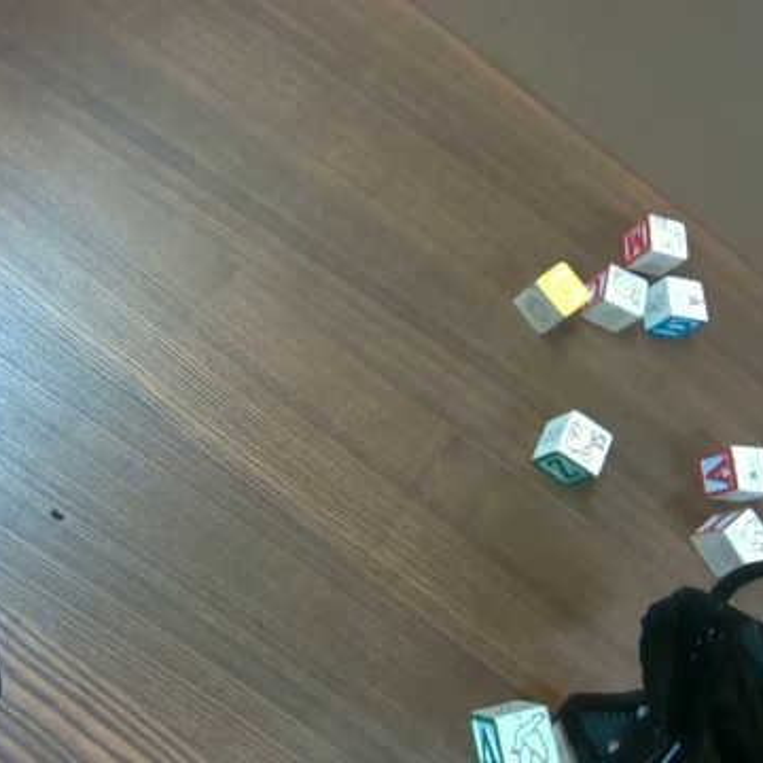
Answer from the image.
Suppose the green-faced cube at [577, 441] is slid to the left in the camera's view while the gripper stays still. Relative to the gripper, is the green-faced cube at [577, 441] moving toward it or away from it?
toward it
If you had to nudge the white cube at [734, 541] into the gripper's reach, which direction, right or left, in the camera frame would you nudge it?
left
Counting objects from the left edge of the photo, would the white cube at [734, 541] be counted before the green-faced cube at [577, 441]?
no
